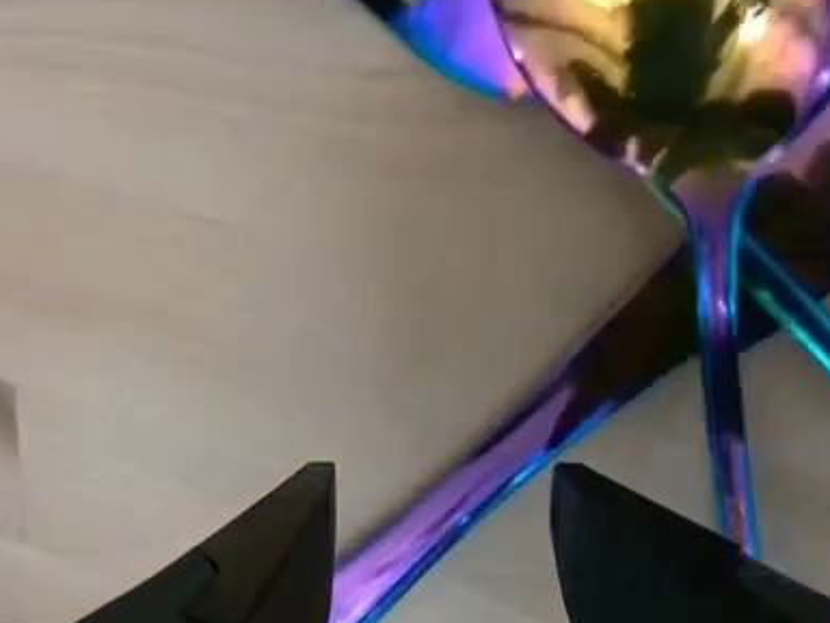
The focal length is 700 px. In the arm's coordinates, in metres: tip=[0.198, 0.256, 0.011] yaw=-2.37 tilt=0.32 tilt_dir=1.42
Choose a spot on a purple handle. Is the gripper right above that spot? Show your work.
Purple handle: pixel (550, 429)
Where the gripper would land: (460, 434)
Error right in the image ≈ 0.015 m
Error up in the image ≈ 0.004 m
Image right, in the arm's axes = (cos(yaw), sin(yaw)) = (cos(-2.37), sin(-2.37)) = (-0.717, -0.697)
Image up, in the arm's axes = (-sin(yaw), cos(yaw)) = (0.697, -0.717)
Move = error right × image right + error up × image up = 0.015 × (-0.717, -0.697) + 0.004 × (0.697, -0.717) = (-0.008, -0.013) m
New position = tip + move = (0.198, 0.256) + (-0.008, -0.013) = (0.190, 0.243) m
Length of the move = √((-0.008)² + (-0.013)²) = 0.015 m
Lined up (within 0.02 m)? 0.015 < 0.02, so yes
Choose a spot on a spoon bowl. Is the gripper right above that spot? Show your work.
Spoon bowl: pixel (668, 61)
Where the gripper would land: (460, 434)
Error right in the image ≈ 0.022 m
Error up in the image ≈ 0.061 m
Image right, in the arm's axes = (cos(yaw), sin(yaw)) = (cos(-2.37), sin(-2.37)) = (-0.717, -0.697)
Image up, in the arm's axes = (-sin(yaw), cos(yaw)) = (0.697, -0.717)
Move = error right × image right + error up × image up = 0.022 × (-0.717, -0.697) + 0.061 × (0.697, -0.717) = (0.027, -0.059) m
New position = tip + move = (0.198, 0.256) + (0.027, -0.059) = (0.225, 0.197) m
Length of the move = √(0.027² + (-0.059)²) = 0.065 m
Lined up (within 0.02 m)? 0.065 ≥ 0.02, so no
